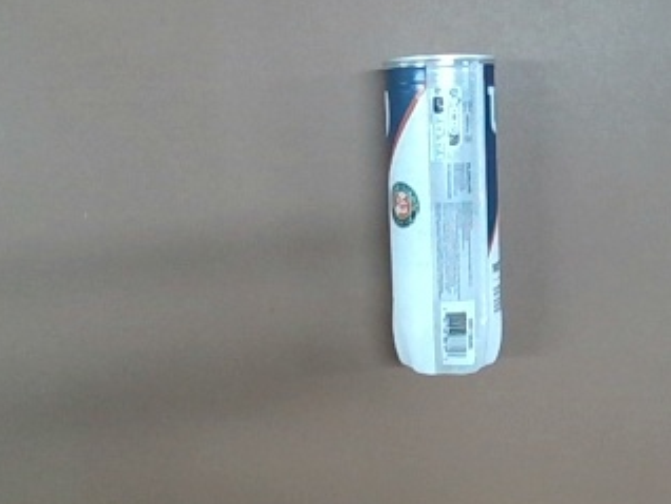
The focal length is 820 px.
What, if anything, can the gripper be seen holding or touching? Nothing; no gripper is visible.
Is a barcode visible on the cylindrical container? Yes, a barcode is visible on the container.
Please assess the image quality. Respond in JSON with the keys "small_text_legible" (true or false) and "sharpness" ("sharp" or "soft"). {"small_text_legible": false, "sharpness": "soft"}
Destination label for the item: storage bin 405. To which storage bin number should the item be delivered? Storage bin 405
Distance of the tennis can at (448, 216) from the lens? About 52.2 centimeters.
Report the depth value at the point at (389, 298). About 60.3 centimeters.
